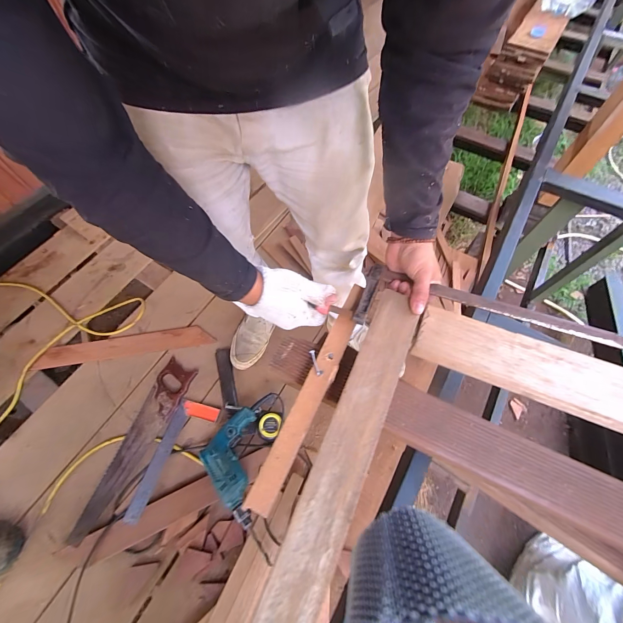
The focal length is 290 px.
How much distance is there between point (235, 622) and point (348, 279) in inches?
30.23

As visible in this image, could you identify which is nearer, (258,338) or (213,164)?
(213,164)

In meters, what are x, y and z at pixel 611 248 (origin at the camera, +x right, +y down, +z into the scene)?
(0.782, -0.164, 0.745)

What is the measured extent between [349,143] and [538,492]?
536mm

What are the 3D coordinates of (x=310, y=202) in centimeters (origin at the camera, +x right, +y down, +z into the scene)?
(-0.1, -19.3, 50.6)

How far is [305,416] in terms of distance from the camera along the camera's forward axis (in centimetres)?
36.8

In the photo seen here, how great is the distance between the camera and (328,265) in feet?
2.169

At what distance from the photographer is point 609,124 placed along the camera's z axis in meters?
0.784

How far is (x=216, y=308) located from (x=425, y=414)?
0.783 m

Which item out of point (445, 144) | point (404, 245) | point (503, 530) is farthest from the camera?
point (503, 530)

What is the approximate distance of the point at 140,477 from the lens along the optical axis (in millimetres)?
751

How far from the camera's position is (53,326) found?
3.155 ft

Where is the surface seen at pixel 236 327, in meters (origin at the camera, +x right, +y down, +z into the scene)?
(-0.253, 0.053, 0.963)

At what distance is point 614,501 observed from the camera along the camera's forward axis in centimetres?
34.4

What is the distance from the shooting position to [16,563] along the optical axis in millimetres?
671

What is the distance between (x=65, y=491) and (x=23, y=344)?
0.502 metres

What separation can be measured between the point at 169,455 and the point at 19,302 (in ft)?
2.684

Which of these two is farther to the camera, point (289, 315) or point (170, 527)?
point (170, 527)

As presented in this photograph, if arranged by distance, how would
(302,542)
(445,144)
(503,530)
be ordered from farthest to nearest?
(503,530) > (445,144) > (302,542)

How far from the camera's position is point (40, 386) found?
2.885 ft

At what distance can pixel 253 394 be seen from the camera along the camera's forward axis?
869 mm

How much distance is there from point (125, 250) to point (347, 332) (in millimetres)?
1073

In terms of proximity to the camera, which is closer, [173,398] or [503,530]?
[173,398]
